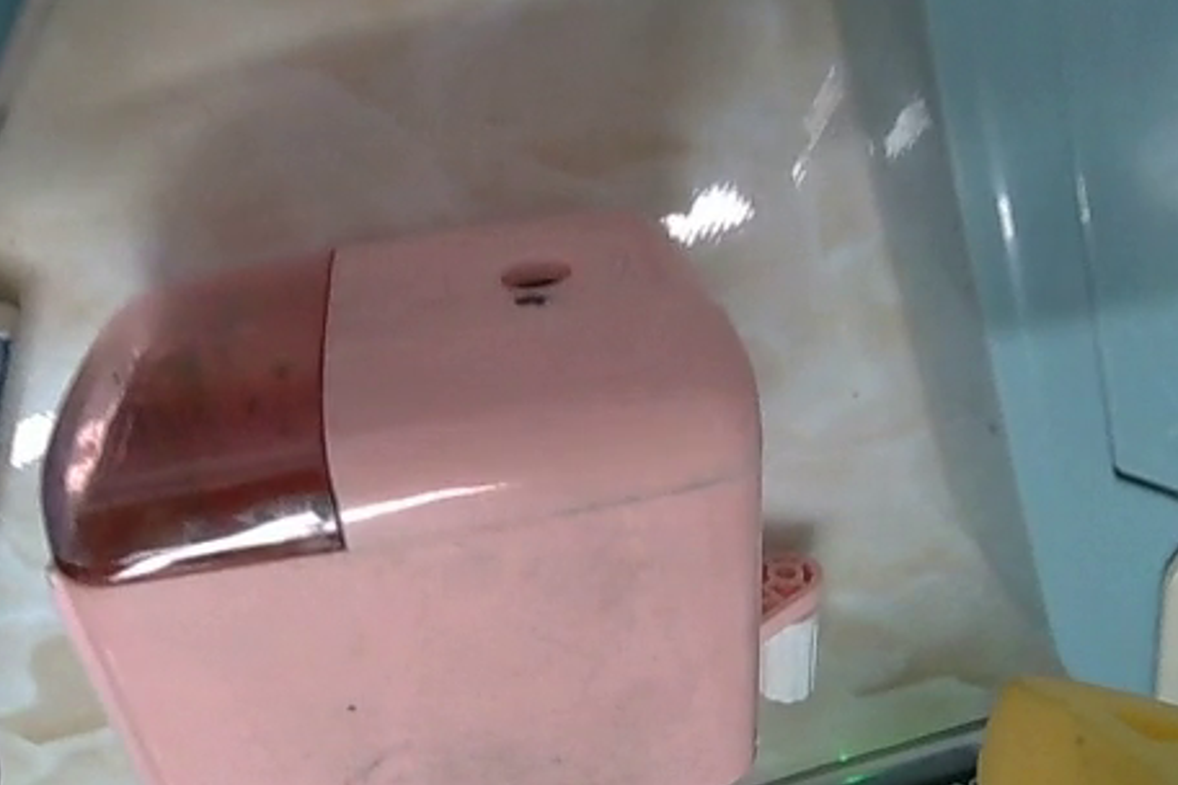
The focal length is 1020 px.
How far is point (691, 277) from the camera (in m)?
0.118
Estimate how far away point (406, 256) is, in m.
0.131
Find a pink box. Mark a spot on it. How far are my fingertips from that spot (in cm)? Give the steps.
Where the fingertips would meet: pixel (487, 730), depth ≈ 9.3 cm
Pink box: pixel (430, 515), depth ≈ 10.1 cm
Forward = object depth - fingertip depth = 10.1 - 9.3 = 0.8 cm
Right of the fingertips ≈ -0.6 cm
Down from the fingertips ≈ -1.9 cm
Straight-line distance = √(forward² + right² + down²) = √(0.8² + (-0.6)² + (-1.9)²) = 2.1 cm
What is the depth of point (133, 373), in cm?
11.8
